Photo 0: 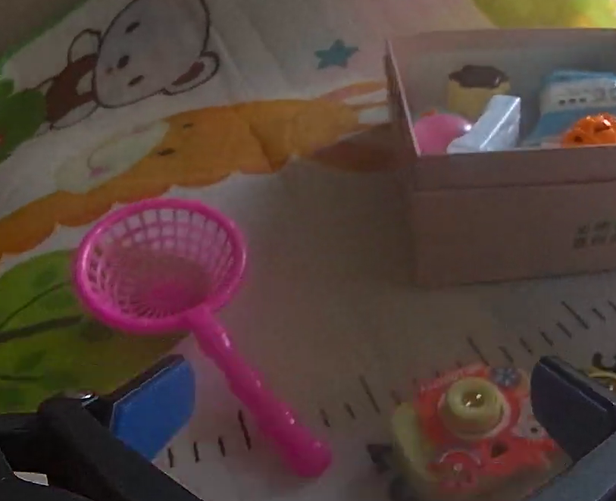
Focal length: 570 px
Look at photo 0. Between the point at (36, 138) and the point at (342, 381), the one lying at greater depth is the point at (36, 138).
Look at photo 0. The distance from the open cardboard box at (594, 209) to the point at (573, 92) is 5 inches.
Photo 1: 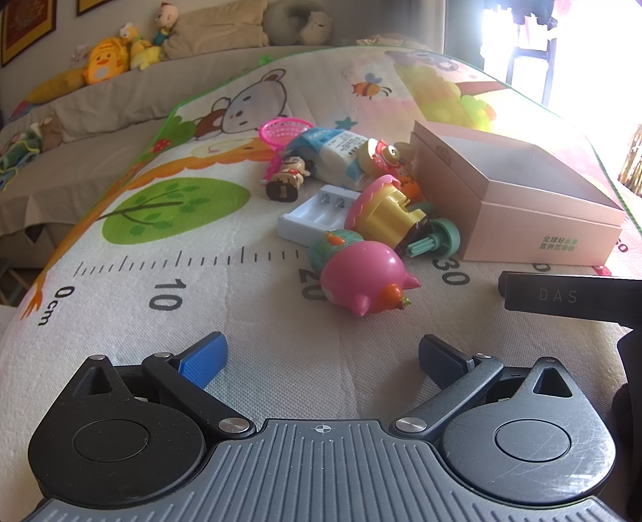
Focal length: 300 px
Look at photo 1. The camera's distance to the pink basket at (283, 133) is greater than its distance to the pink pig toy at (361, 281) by 9 inches.
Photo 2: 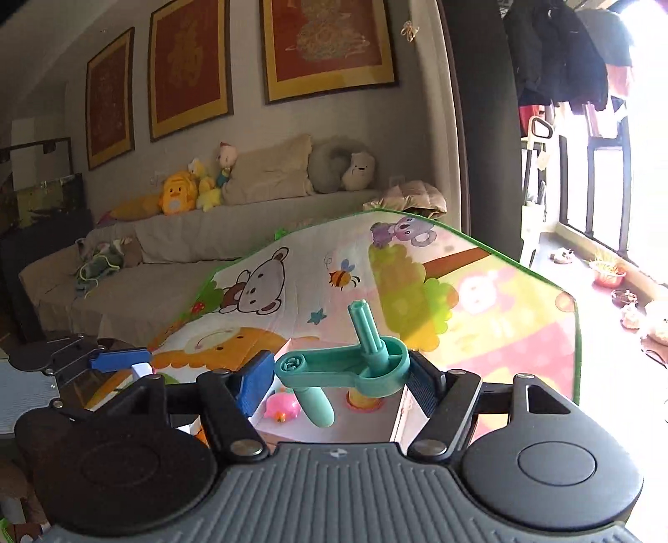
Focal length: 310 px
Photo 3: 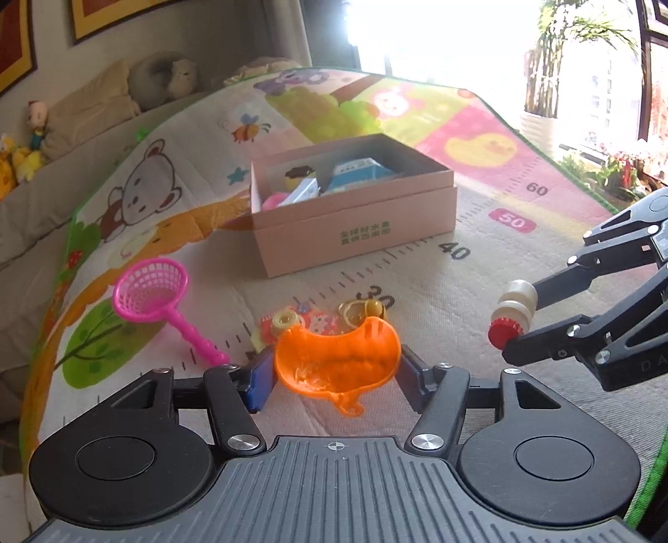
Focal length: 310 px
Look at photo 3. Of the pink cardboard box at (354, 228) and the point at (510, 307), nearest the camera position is the point at (510, 307).
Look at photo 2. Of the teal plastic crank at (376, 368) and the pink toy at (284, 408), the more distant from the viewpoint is the pink toy.
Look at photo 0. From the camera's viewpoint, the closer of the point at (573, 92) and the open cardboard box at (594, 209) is the open cardboard box at (594, 209).
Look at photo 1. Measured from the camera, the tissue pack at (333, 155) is 11 inches away.
